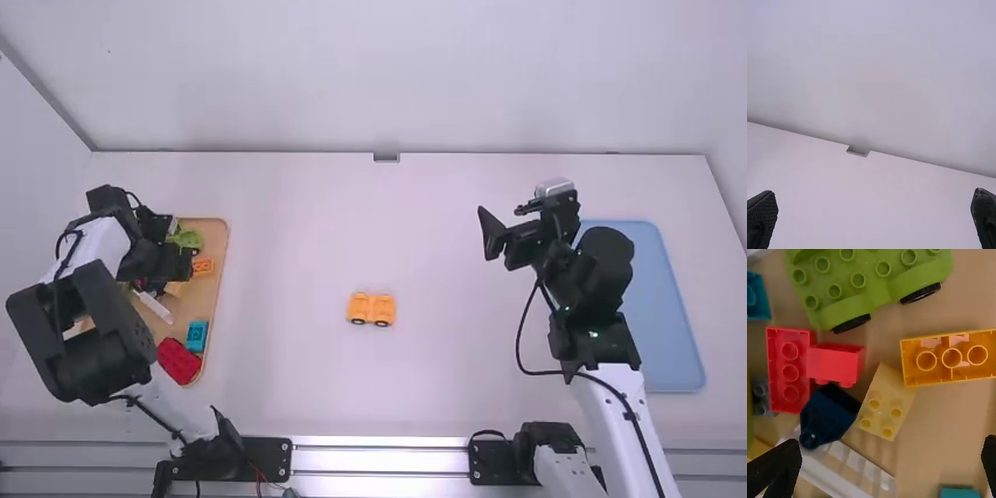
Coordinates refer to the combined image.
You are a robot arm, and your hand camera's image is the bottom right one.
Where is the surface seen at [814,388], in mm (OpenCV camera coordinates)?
(-44, 11, 161)

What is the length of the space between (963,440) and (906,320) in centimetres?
10.9

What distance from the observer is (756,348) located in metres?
0.171

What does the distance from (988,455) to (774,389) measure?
14.7cm

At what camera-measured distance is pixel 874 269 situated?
122 mm

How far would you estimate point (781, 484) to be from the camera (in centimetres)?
8.5

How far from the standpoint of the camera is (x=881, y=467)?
181 mm

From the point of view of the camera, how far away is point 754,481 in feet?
0.221

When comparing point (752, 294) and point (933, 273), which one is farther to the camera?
point (752, 294)

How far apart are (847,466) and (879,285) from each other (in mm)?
128

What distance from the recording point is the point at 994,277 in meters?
0.130

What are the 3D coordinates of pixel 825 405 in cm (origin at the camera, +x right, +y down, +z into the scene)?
(-2.9, 2.0, 13.3)

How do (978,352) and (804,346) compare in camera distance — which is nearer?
(978,352)

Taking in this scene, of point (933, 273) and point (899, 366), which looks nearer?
point (933, 273)

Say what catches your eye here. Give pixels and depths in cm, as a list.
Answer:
- pale yellow brick (885, 396): 14.2 cm
- upturned orange-yellow brick (979, 355): 12.7 cm

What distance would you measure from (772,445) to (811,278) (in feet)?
0.487

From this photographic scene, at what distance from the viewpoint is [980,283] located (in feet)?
0.436

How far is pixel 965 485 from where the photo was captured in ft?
0.568
